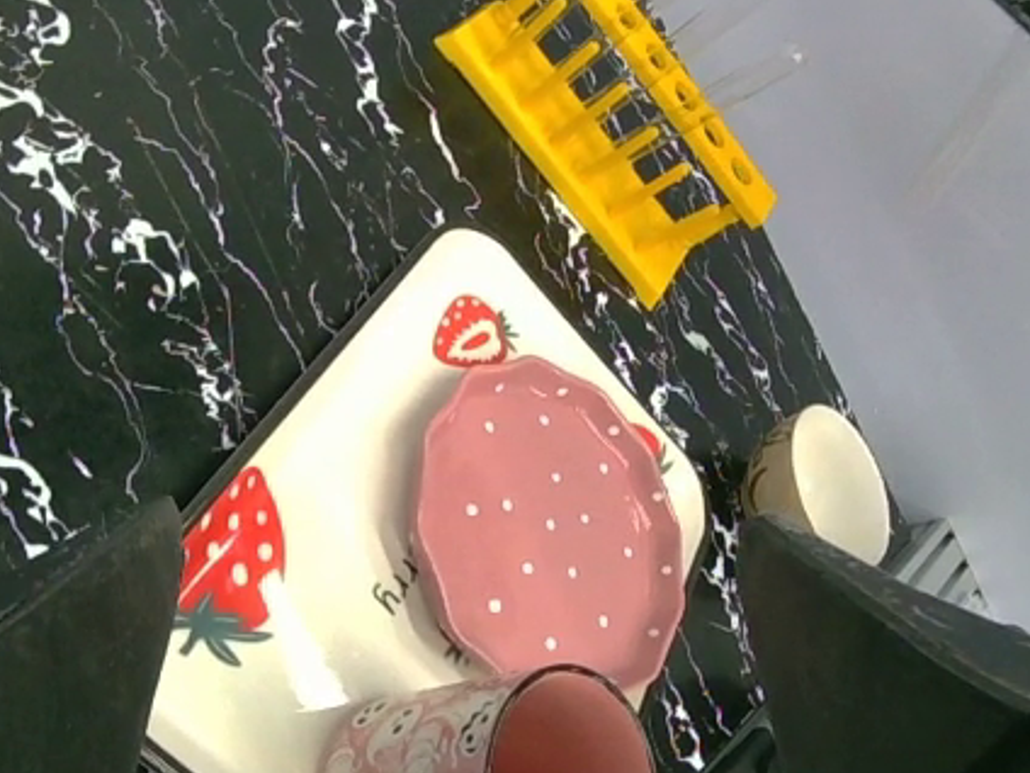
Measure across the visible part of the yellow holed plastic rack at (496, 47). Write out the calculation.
Actual size: about 11.2 cm
Opposite edges: (545, 172), (679, 64)
Size in pixels = sqrt((679 - 545)^2 + (172 - 64)^2) = 172 px
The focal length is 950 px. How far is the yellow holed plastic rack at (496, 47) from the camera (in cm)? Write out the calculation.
Distance from the camera = focal length * actual size / size in pixels = 950 * 11.2 / 172 = 61.9 cm
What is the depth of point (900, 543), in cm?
84.5
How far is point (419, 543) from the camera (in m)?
0.453
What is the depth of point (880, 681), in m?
0.100
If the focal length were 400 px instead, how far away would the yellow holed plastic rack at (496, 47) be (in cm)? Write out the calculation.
Distance from the camera = focal length * actual size / size in pixels = 400 * 11.2 / 172 = 26.0 cm
